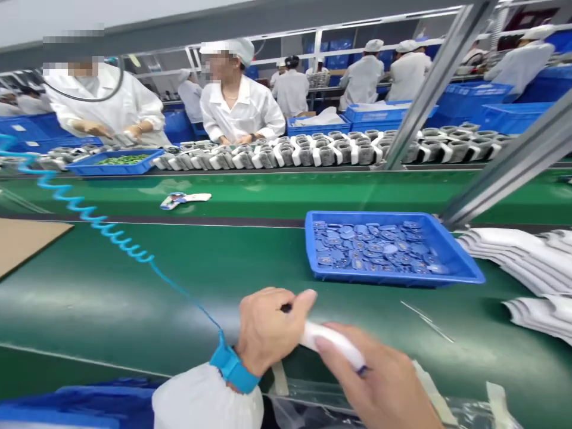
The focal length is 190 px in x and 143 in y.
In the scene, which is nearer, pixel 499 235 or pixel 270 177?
pixel 499 235

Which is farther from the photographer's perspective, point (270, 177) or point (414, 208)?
point (414, 208)

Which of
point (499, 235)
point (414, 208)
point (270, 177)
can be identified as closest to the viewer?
point (499, 235)

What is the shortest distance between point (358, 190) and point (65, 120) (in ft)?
4.853

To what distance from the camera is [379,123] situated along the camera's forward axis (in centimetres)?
176.3

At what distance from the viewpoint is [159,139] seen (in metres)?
1.017

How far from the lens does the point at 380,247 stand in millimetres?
407

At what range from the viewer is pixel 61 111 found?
732 mm

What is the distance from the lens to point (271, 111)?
1.016 metres

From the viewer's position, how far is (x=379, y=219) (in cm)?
45.9

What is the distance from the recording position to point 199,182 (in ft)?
2.696

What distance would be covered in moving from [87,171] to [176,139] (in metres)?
2.508

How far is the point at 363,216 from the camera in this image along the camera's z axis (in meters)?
0.459

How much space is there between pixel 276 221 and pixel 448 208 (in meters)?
0.372

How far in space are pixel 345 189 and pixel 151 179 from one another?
884mm

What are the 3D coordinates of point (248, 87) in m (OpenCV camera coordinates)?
(-0.190, -0.847, 0.893)

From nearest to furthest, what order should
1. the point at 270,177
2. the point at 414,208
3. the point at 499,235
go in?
the point at 499,235 → the point at 270,177 → the point at 414,208

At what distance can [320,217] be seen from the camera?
1.451 ft

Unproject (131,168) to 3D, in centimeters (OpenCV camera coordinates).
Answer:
(-66.9, -26.8, 71.3)

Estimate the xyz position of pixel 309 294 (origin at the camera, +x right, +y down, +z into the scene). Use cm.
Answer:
(3.0, 14.6, 26.5)

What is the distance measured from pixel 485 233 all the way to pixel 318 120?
1.885 m

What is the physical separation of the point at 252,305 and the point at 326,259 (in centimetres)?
19.3
